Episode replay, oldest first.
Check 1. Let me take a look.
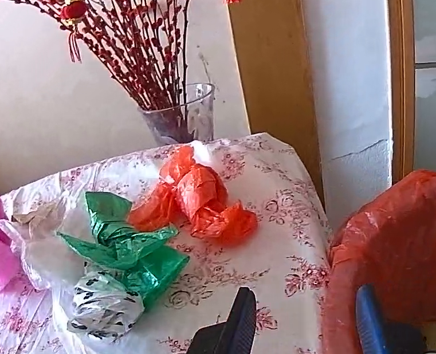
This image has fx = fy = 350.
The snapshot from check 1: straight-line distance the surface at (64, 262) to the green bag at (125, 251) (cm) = 6
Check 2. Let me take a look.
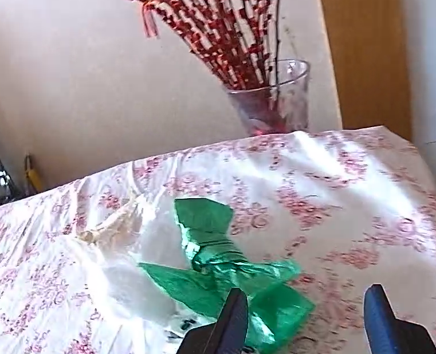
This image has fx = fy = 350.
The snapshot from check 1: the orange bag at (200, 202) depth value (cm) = 30
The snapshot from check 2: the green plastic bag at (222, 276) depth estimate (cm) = 23
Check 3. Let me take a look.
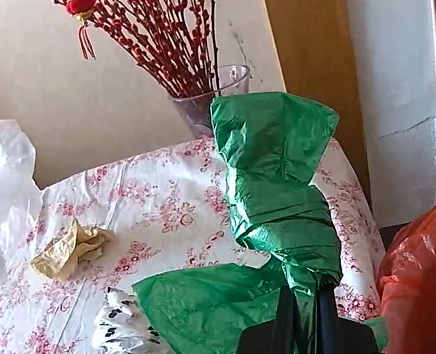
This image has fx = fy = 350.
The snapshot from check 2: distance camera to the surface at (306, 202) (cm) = 30
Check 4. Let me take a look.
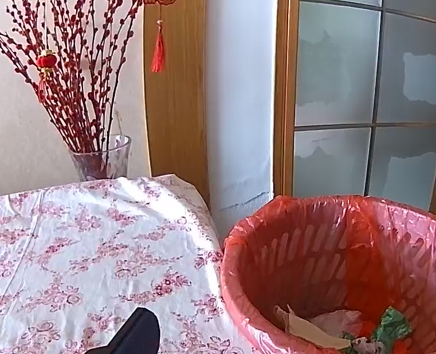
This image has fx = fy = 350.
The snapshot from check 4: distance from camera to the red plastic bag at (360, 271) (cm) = 45
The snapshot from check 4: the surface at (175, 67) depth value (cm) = 91
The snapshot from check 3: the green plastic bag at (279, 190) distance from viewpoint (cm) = 12
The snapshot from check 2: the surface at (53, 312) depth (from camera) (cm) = 29
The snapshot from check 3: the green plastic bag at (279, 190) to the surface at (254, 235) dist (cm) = 2
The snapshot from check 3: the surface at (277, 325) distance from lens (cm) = 9
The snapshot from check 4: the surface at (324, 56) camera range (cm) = 129
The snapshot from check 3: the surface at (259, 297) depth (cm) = 12
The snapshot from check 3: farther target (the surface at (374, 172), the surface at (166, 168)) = surface at (374, 172)
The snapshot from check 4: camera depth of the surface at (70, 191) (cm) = 53
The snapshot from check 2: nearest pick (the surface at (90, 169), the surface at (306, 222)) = surface at (306, 222)
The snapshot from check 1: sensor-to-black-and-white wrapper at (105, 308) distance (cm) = 22
